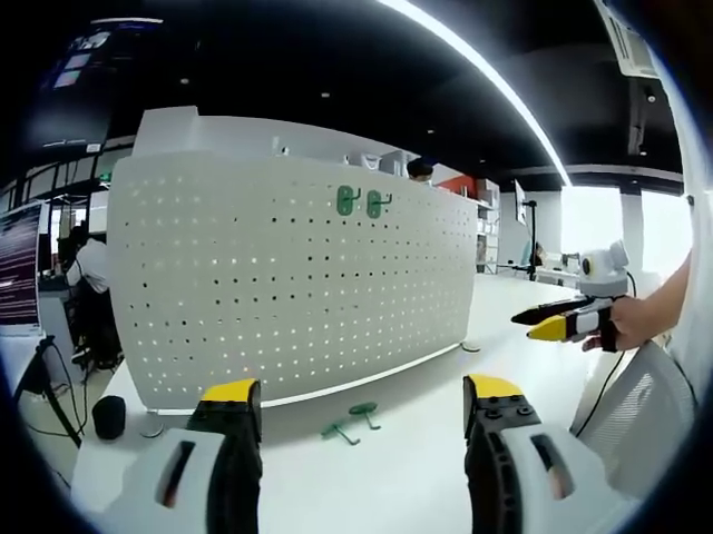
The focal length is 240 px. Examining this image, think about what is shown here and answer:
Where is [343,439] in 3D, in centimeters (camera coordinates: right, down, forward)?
(-2.2, 22.7, 25.8)

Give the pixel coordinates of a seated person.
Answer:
(84,267)

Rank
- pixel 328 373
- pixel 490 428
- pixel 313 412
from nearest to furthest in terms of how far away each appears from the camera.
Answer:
pixel 490 428 → pixel 313 412 → pixel 328 373

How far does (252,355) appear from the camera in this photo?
0.291 metres

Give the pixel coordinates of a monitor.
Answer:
[17,267]

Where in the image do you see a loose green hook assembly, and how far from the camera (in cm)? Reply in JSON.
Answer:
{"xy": [363, 409], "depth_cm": 31.4}

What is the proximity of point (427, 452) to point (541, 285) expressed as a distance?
1823mm

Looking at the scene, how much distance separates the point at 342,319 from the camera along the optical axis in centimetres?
36.1

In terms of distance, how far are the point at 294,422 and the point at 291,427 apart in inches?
0.51

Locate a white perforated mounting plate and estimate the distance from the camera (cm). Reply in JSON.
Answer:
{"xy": [290, 278], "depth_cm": 30.9}

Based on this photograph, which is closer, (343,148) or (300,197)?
(300,197)

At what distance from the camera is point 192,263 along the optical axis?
0.237 m

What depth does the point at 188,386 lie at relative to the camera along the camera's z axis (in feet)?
0.791

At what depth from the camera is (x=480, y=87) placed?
5.973ft

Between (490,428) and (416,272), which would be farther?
(416,272)

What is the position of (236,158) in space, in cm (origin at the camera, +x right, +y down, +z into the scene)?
(-15.6, -14.4, 24.5)

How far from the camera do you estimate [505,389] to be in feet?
0.274

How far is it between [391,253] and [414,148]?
3.683 meters

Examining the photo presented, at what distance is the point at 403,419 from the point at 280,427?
182mm

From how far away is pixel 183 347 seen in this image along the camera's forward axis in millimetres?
237

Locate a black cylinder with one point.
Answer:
[108,415]

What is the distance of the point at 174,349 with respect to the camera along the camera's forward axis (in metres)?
0.230

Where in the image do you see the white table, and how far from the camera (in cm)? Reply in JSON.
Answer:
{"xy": [412, 467], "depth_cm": 20.5}
